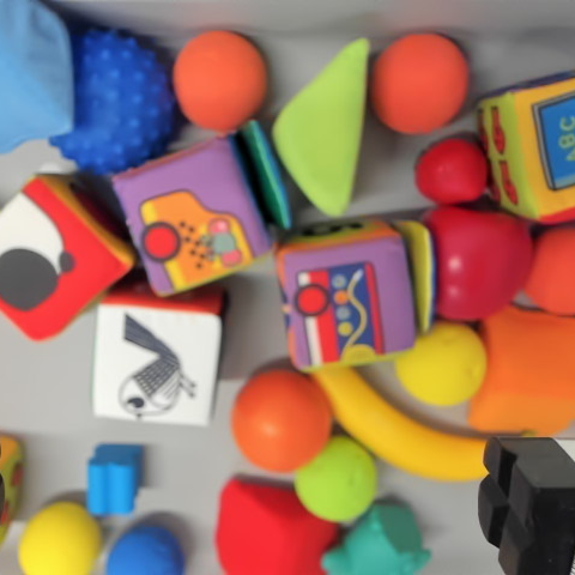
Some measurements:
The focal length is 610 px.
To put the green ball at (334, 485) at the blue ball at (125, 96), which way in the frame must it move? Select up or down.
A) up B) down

A

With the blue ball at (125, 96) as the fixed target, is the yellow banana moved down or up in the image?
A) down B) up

B

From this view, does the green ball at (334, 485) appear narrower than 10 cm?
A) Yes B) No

A

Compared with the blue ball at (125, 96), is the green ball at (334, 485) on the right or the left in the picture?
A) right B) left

A

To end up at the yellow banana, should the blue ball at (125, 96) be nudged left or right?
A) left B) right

B

